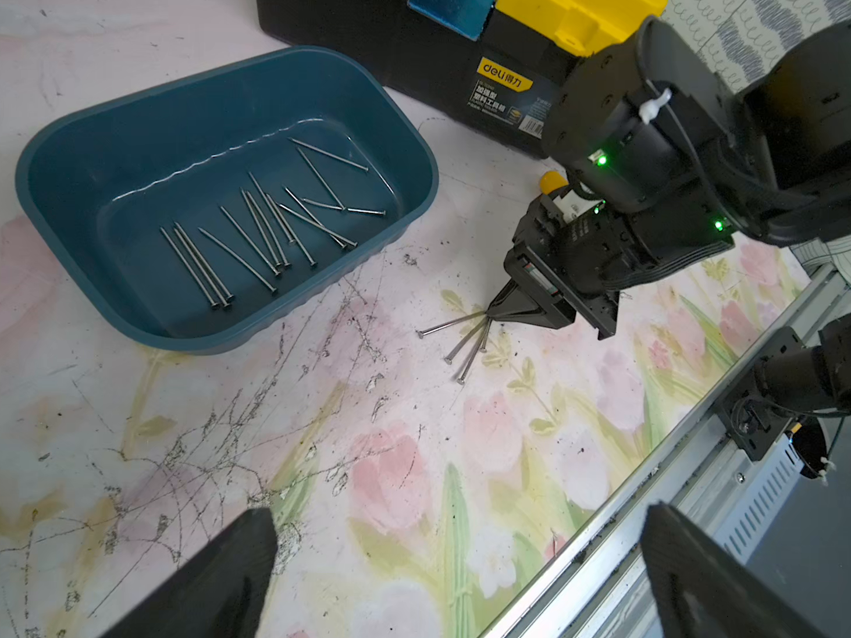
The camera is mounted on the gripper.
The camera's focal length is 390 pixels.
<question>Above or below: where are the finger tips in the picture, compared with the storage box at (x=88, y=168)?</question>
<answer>below</answer>
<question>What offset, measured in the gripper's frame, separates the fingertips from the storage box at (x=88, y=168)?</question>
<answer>left by 0.244 meters, up by 0.048 meters, forward by 0.208 meters</answer>
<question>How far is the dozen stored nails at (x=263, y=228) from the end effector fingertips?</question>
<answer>0.299 meters</answer>
